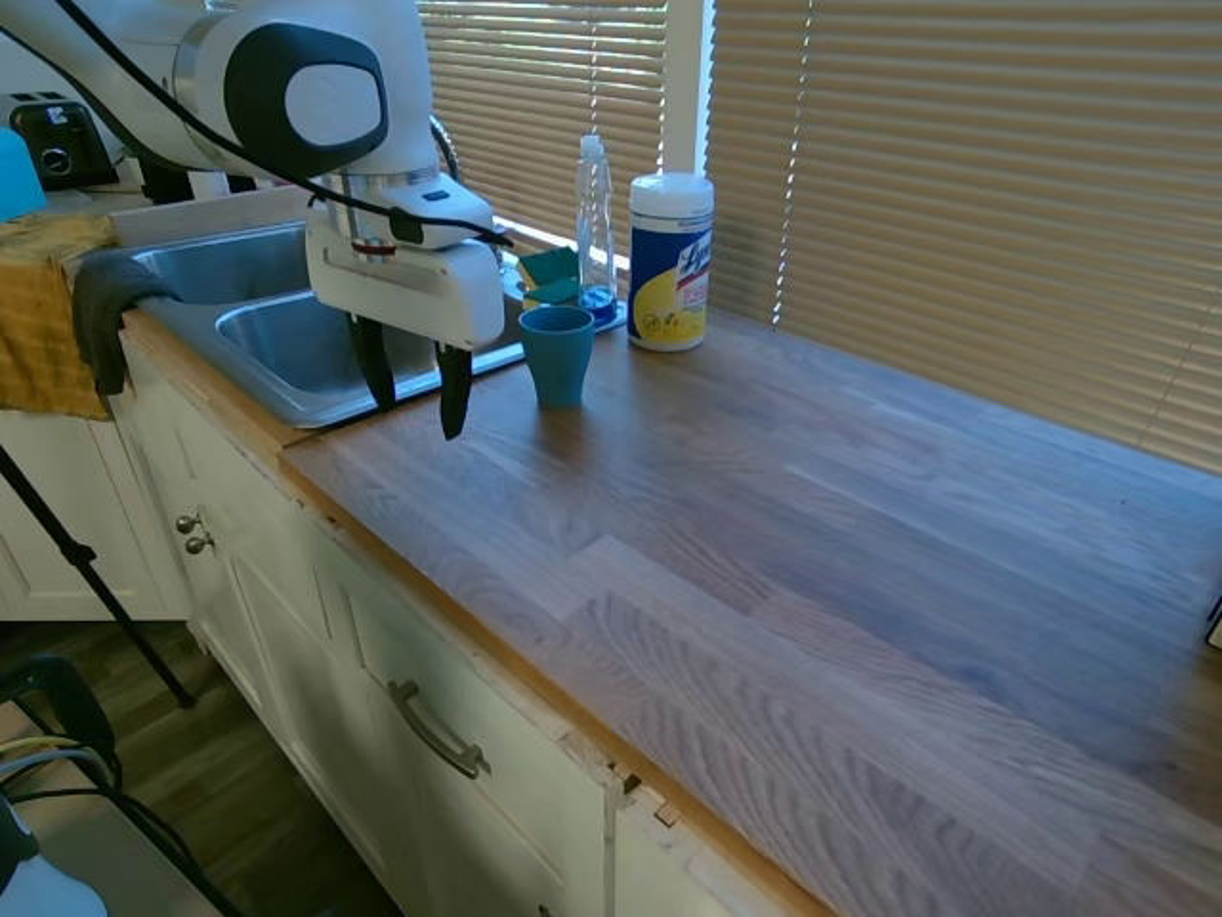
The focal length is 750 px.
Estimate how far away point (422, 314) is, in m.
0.582
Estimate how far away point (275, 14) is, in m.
0.432
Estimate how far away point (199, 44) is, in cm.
42.7
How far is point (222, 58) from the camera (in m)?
0.418
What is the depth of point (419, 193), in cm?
53.9
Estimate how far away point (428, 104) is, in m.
0.533
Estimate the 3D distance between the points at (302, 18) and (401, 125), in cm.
9.0
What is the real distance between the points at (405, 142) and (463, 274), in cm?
9.9
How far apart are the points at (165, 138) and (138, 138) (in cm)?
3.1
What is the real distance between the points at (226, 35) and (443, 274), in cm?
18.6
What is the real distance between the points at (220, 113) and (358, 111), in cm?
7.8
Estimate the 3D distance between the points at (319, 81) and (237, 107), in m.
0.049
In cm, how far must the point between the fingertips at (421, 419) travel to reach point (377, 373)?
5.6
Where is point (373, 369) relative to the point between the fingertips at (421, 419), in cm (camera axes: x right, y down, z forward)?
-4.0, -4.4, -1.0
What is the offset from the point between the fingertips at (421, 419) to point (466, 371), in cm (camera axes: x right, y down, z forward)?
5.2, -3.7, -5.4
